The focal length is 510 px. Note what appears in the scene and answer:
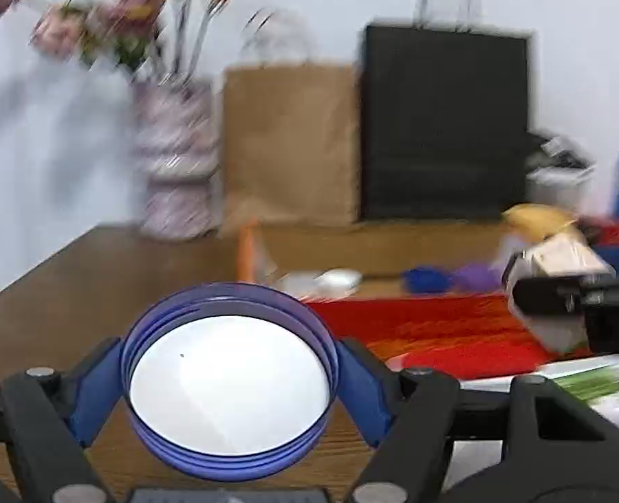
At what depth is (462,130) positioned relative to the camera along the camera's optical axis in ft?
2.27

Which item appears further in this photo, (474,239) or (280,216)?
(280,216)

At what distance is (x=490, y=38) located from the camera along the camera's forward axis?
2.150 ft

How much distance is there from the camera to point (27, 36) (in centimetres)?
74.7

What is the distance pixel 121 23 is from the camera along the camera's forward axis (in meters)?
0.57

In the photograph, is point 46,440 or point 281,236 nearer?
point 46,440

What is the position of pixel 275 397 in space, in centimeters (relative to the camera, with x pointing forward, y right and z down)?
(14.2, -0.9, 4.1)

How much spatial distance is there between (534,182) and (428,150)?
6.94 inches

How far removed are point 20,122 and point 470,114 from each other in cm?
75.1

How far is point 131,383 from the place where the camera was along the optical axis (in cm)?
14.0

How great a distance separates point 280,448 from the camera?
0.433 ft

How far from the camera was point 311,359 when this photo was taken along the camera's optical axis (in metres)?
0.15

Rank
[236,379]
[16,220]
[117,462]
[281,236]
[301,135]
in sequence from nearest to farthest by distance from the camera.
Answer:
[236,379] → [117,462] → [281,236] → [301,135] → [16,220]

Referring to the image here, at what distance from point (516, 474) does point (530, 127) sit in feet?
2.36

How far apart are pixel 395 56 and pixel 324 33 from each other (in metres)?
0.14

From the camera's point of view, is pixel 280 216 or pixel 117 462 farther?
pixel 280 216

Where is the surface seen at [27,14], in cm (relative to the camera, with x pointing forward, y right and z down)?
(73.4, -48.5, -41.9)

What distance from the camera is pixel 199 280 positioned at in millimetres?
594

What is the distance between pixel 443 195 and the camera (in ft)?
2.36

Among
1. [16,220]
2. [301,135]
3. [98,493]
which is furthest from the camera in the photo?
[16,220]

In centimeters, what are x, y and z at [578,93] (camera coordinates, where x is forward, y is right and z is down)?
(77.7, 47.6, -26.2)

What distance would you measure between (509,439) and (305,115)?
69.7 cm

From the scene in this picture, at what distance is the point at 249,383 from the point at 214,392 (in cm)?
1.0
